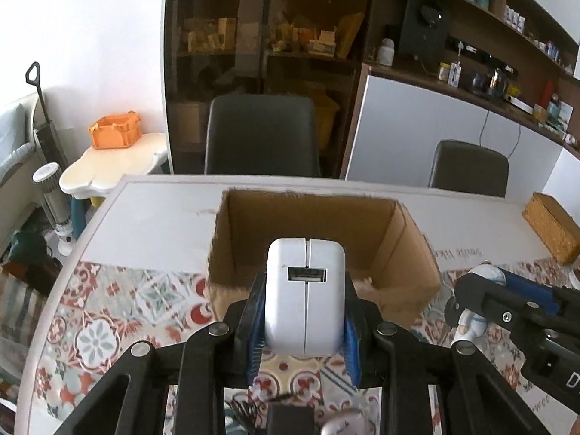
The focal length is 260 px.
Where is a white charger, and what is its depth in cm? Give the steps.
Location: (305, 299)
Endpoints: (265, 297), (344, 299)
Apparent size = √((344 - 265)² + (299 - 297)²) = 79 px
Real size ≈ 2.9 cm
Distance = focal length · real size / apparent size = 260 · 2.9 / 79 = 9.5 cm
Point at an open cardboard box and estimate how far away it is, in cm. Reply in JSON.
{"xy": [312, 217], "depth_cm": 34.5}
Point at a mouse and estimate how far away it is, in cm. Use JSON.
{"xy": [342, 433], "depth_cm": 21.0}
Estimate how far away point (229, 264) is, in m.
0.337
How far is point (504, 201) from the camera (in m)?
0.728
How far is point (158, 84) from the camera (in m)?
1.212
